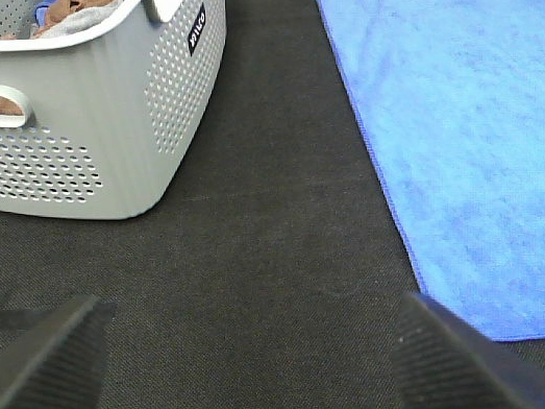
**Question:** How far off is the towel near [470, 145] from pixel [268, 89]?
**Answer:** 218 mm

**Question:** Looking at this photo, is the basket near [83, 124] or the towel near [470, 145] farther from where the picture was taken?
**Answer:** the towel

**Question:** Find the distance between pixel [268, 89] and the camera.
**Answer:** 572 mm

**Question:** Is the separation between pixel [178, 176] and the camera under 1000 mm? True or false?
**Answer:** true

